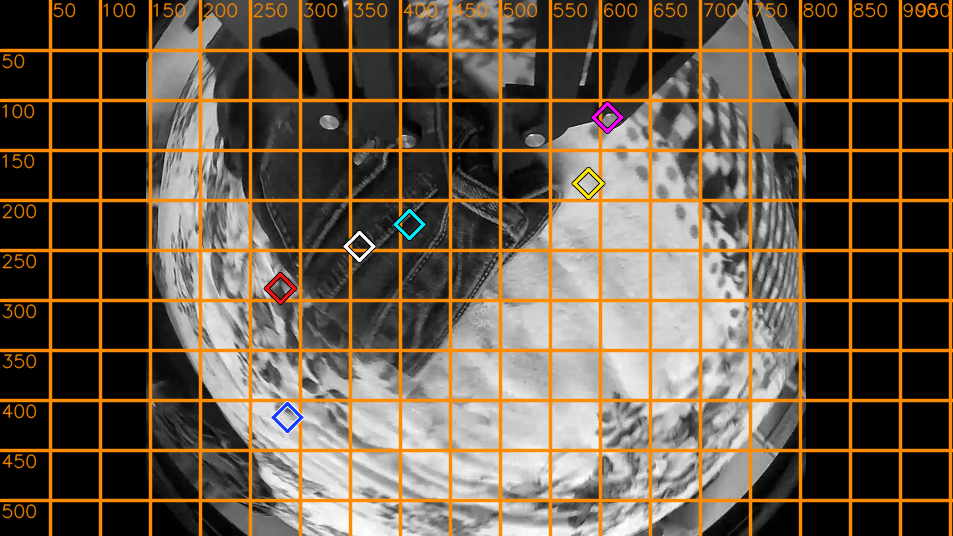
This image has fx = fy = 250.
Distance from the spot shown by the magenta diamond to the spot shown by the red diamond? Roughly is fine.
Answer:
about 27 centimetres
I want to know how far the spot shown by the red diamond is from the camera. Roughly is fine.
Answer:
about 19 centimetres
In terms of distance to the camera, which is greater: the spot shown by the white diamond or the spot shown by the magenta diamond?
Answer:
the spot shown by the white diamond
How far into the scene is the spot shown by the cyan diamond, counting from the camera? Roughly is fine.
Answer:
about 13 centimetres
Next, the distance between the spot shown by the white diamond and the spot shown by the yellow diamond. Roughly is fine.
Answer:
about 14 centimetres
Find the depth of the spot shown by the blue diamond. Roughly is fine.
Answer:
about 21 centimetres
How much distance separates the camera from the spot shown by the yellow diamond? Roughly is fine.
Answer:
about 14 centimetres
